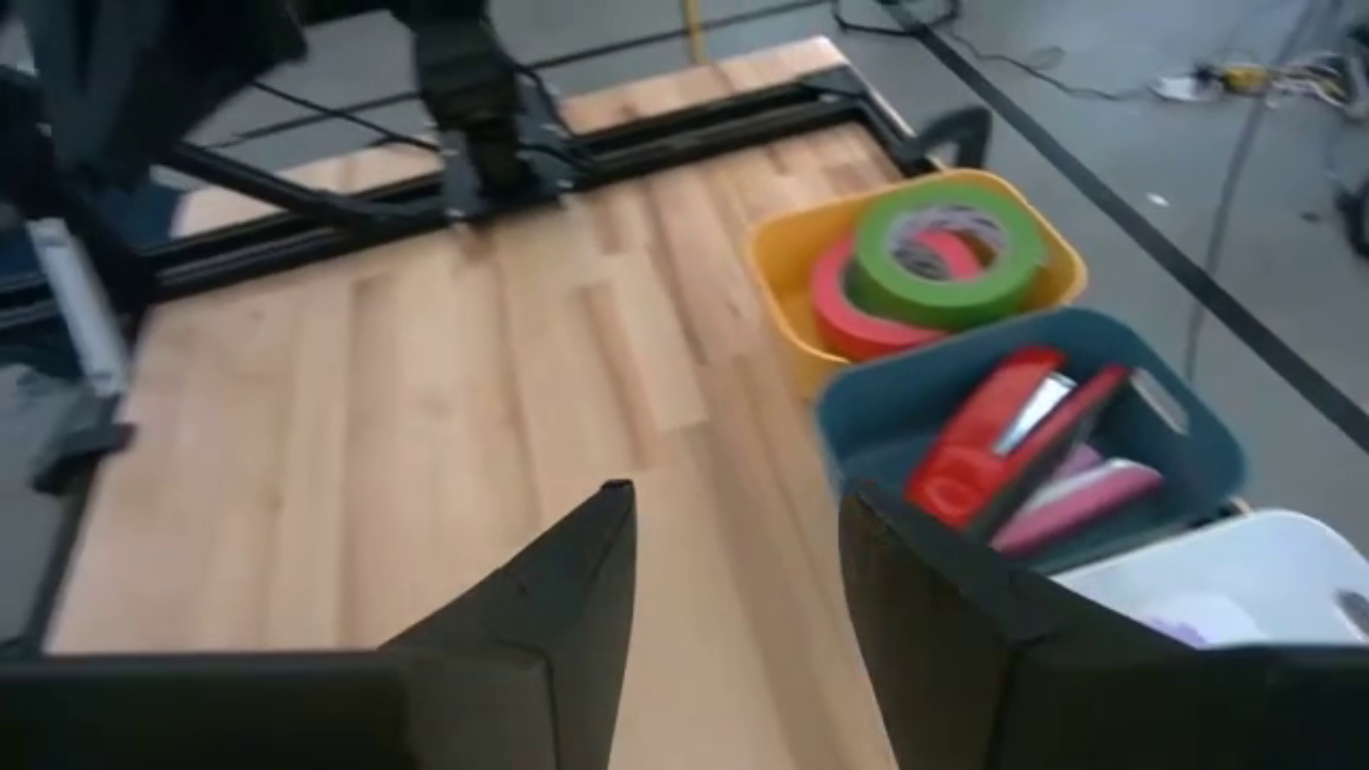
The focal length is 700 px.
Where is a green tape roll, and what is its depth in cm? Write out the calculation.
Location: (957, 206)
Edge pixels: (857, 241), (1039, 269)
Apparent size = √((1039 − 857)² + (269 − 241)²) = 184 px
Real size ≈ 11.8 cm
Distance = focal length × real size / apparent size = 700 × 11.8 / 184 = 44.9 cm
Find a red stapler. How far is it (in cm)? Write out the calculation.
Location: (1023, 420)
Edge pixels: (973, 393), (1055, 468)
Apparent size = √((1055 − 973)² + (468 − 393)²) = 111 px
Real size ≈ 6.0 cm
Distance = focal length × real size / apparent size = 700 × 6.0 / 111 = 37.8 cm
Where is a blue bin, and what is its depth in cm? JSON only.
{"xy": [890, 398], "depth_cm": 44.4}
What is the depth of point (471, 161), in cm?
67.0
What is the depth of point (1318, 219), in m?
1.701
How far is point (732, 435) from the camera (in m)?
0.497
